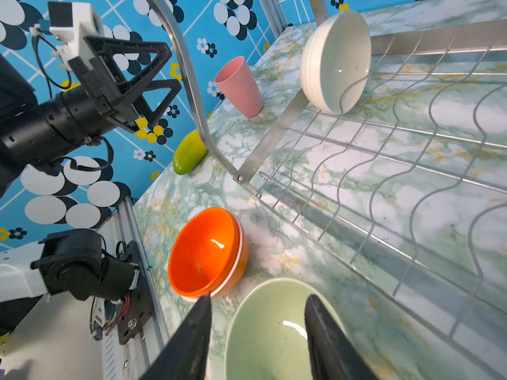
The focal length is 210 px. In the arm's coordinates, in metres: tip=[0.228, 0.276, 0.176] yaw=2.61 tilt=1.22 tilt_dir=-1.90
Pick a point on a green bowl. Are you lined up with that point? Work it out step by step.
Green bowl: pixel (265, 345)
Spot straight below the gripper: (334, 346)
Gap right in the picture ≈ -0.068 m
Gap up in the picture ≈ 0.002 m
Picture right, in the arm's axes = (cos(yaw), sin(yaw)) = (cos(2.61), sin(2.61)) = (-0.862, 0.507)
Picture up, in the arm's axes = (-sin(yaw), cos(yaw)) = (-0.507, -0.862)
Move = gap right · picture right + gap up · picture up = -0.068 · (-0.862, 0.507) + 0.002 · (-0.507, -0.862) = (0.058, -0.036) m
Goal = tip + move = (0.228, 0.276) + (0.058, -0.036) = (0.286, 0.240) m
Distance to move = √(0.058² + (-0.036)²) = 0.068 m
Lined up (within 0.02 m)? 0.068 ≥ 0.02, so no
